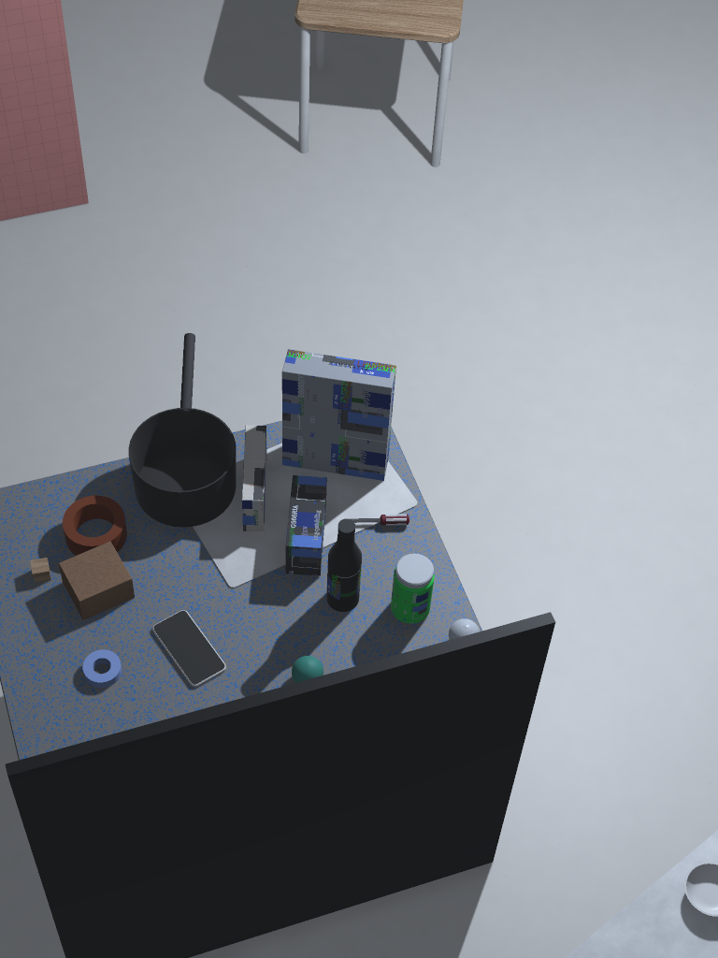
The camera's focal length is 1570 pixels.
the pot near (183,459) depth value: 3.0 m
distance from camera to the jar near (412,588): 2.8 m
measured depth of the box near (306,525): 2.9 m
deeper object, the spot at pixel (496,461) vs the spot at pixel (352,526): the spot at pixel (496,461)
